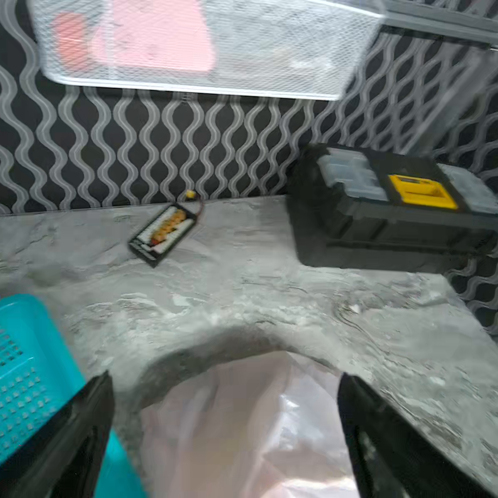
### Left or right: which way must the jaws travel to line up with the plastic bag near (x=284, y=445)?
The plastic bag? right.

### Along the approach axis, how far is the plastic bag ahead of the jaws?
Approx. 3.6in.

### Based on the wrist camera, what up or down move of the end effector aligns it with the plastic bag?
7.8in down relative to the gripper axis.

